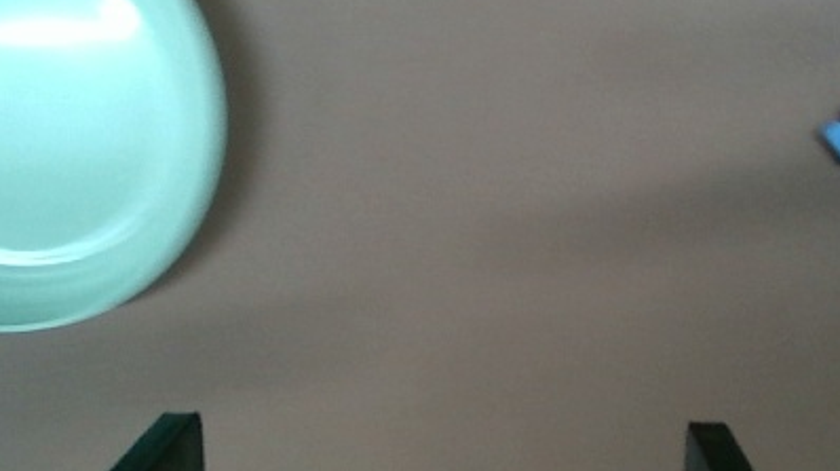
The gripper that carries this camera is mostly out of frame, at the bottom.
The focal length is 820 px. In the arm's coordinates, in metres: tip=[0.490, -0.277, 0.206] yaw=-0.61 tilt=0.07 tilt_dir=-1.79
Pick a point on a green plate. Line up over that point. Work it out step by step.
Green plate: pixel (22, 110)
Going straight down, the gripper lands at: (461, 212)
Error right in the picture ≈ -0.193 m
Error up in the picture ≈ 0.053 m
Picture right, in the arm's axes = (cos(yaw), sin(yaw)) = (cos(-0.61), sin(-0.61)) = (0.820, -0.573)
Picture up, in the arm's axes = (-sin(yaw), cos(yaw)) = (0.573, 0.820)
Move = error right × picture right + error up × picture up = -0.193 × (0.820, -0.573) + 0.053 × (0.573, 0.820) = (-0.128, 0.154) m
Target = tip + move = (0.490, -0.277) + (-0.128, 0.154) = (0.362, -0.123) m
Distance to move = √((-0.128)² + 0.154²) = 0.200 m
Lined up to begin with (within 0.02 m)? 0.200 ≥ 0.02, so no
